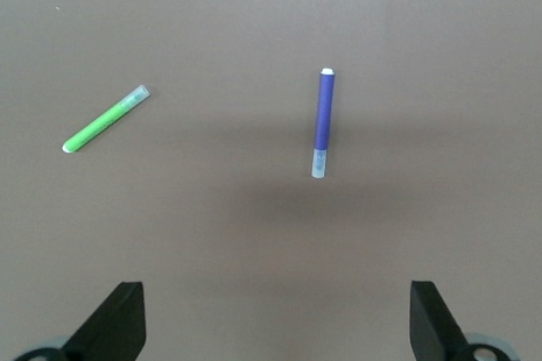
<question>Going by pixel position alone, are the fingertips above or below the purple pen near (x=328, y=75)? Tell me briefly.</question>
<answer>In the image, the fingertips are below the purple pen near (x=328, y=75).</answer>
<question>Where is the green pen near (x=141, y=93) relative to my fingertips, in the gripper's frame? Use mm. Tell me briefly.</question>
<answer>Go 191 millimetres left, 62 millimetres up and 389 millimetres forward.</answer>
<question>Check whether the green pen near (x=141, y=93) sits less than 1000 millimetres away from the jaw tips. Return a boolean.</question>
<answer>True</answer>
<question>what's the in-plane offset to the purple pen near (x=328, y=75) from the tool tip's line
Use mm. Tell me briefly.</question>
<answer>Adjust 34 millimetres right and 84 millimetres up.</answer>
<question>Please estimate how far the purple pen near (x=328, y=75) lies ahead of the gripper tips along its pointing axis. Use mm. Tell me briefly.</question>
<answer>Around 368 millimetres to go.</answer>
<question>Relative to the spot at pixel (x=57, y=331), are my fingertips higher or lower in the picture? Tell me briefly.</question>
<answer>In the picture, the fingertips appear higher than the spot at pixel (x=57, y=331).</answer>
